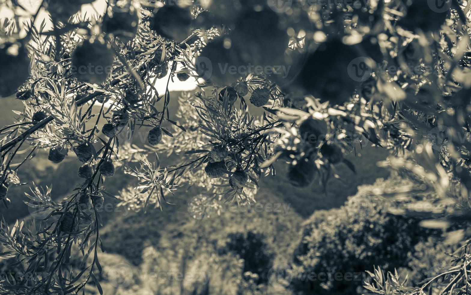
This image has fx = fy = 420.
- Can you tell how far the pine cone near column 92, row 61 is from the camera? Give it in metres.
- Approx. 0.407 m.
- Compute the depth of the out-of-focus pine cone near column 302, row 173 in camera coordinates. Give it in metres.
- Approx. 0.428 m.
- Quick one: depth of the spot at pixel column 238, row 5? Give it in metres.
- Approx. 0.385 m.
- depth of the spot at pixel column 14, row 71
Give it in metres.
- Approx. 0.396 m.
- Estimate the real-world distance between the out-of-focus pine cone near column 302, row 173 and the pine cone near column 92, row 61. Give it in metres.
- Approx. 0.237 m.
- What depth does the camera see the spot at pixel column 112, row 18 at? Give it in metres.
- Approx. 0.401 m.
